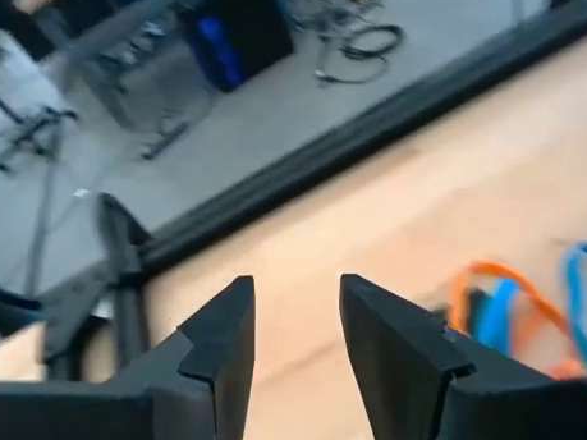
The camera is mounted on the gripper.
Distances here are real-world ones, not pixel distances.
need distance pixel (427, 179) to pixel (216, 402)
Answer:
about 246 mm
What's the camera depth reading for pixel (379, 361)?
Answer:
about 82 mm
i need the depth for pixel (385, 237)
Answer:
about 264 mm
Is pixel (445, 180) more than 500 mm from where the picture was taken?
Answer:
no
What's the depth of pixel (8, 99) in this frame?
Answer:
about 3286 mm
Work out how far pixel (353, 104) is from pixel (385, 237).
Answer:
about 1562 mm
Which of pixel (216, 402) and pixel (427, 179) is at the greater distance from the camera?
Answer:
pixel (427, 179)
